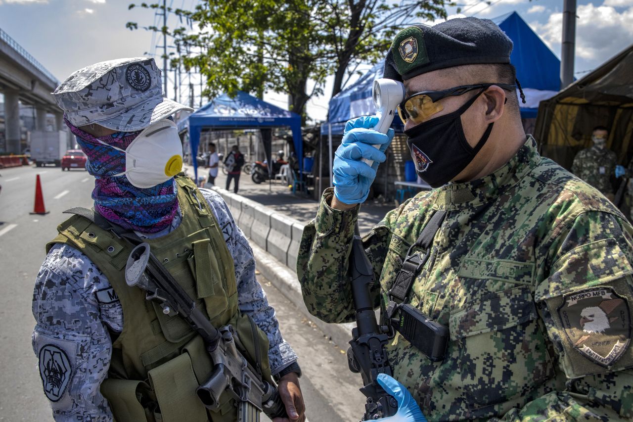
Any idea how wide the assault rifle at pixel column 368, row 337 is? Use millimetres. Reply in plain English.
It measures about 58 millimeters.
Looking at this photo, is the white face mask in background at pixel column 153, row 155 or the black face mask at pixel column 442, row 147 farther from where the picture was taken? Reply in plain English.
Looks like the white face mask in background.
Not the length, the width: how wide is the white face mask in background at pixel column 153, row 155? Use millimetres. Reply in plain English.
122 millimeters, roughly.
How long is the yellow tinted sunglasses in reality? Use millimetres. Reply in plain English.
Around 173 millimeters, longest side.
